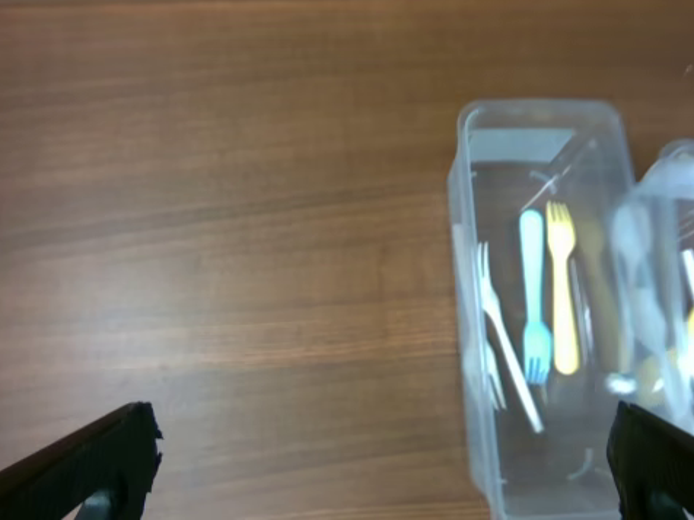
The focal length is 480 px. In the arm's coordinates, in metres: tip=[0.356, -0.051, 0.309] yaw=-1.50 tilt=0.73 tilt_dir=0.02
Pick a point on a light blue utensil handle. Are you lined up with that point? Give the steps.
Light blue utensil handle: pixel (532, 220)
Going straight down, the gripper lands at: (362, 399)
Offset right in the picture ≈ 0.158 m
Offset up in the picture ≈ 0.166 m
Picture right, in the arm's axes = (cos(yaw), sin(yaw)) = (cos(-1.50), sin(-1.50)) = (0.071, -0.997)
Picture up, in the arm's axes = (-sin(yaw), cos(yaw)) = (0.997, 0.071)
Move = offset right × picture right + offset up × picture up = 0.158 × (0.071, -0.997) + 0.166 × (0.997, 0.071) = (0.177, -0.146) m
New position = tip + move = (0.356, -0.051) + (0.177, -0.146) = (0.533, -0.197) m
Distance to move = √(0.177² + (-0.146)²) = 0.229 m
Lined up (within 0.02 m)? 0.229 ≥ 0.02, so no
